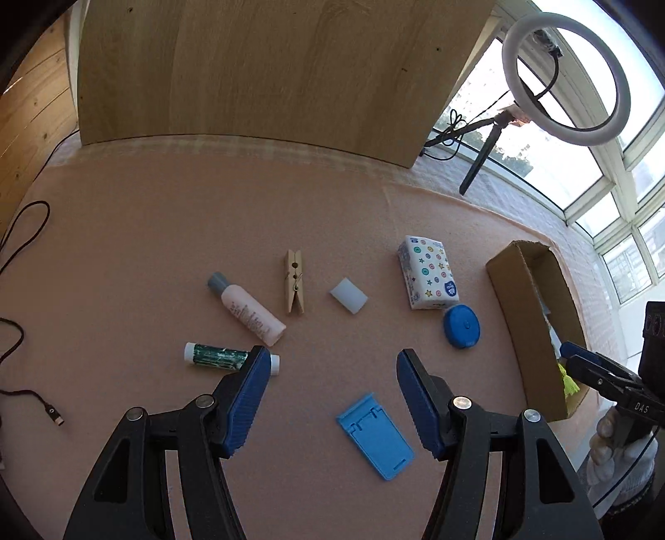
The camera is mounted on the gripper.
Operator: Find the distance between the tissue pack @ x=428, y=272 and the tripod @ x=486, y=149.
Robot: The segment joining the tissue pack @ x=428, y=272 and the tripod @ x=486, y=149 has a length of 32.4 centimetres.
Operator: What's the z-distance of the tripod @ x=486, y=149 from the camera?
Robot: The z-distance from the camera to the tripod @ x=486, y=149 is 36.4 centimetres.
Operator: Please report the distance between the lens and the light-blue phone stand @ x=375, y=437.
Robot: The picture puts the light-blue phone stand @ x=375, y=437 at a depth of 17.8 centimetres.
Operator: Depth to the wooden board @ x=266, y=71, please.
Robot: The scene depth at the wooden board @ x=266, y=71 is 22.5 centimetres.
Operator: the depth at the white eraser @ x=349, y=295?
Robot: Seen from the camera, the white eraser @ x=349, y=295 lies at a depth of 22.2 centimetres.
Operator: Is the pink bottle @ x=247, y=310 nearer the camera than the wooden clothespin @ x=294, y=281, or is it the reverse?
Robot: Between the pink bottle @ x=247, y=310 and the wooden clothespin @ x=294, y=281, the one closer to the camera is the pink bottle.
